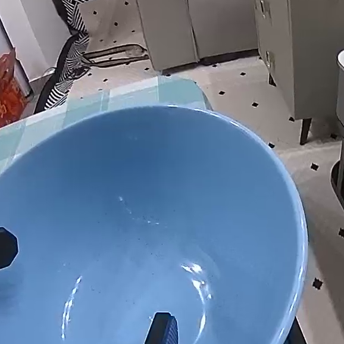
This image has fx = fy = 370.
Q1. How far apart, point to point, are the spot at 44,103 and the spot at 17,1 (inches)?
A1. 20 inches.

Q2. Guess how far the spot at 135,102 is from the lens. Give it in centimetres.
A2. 52 centimetres.

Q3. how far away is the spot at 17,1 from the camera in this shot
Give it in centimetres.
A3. 144 centimetres.

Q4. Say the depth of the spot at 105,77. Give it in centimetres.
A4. 165 centimetres.

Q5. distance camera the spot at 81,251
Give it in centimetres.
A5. 20 centimetres.

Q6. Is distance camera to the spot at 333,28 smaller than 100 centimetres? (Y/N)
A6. Y.

